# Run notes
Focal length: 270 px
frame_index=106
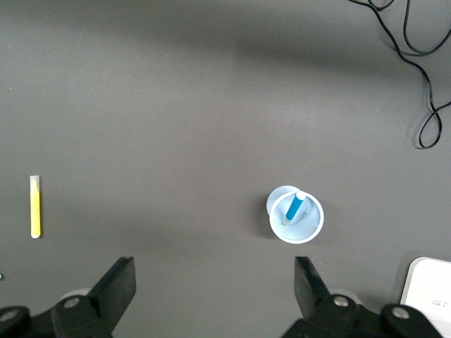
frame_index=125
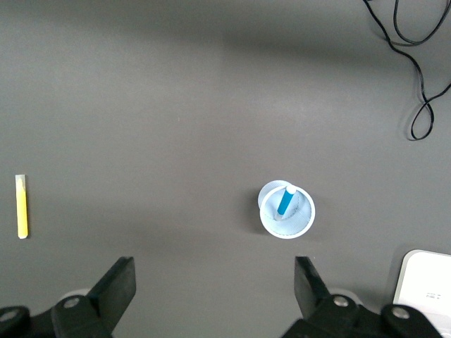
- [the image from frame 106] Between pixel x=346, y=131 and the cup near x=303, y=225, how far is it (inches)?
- approximately 8.0in
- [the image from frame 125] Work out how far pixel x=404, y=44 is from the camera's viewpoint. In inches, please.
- approximately 20.1in
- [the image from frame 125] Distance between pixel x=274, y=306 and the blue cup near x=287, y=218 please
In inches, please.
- approximately 7.6in
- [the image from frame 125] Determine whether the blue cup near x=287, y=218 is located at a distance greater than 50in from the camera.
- nope
